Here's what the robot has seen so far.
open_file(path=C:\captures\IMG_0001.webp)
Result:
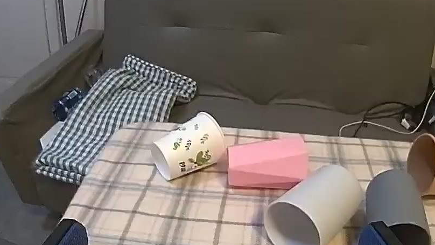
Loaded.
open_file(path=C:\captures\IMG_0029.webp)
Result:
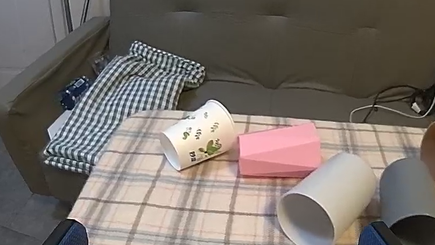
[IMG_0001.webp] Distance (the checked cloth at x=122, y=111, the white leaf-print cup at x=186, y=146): 0.538 m
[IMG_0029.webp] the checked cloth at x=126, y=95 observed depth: 0.892 m
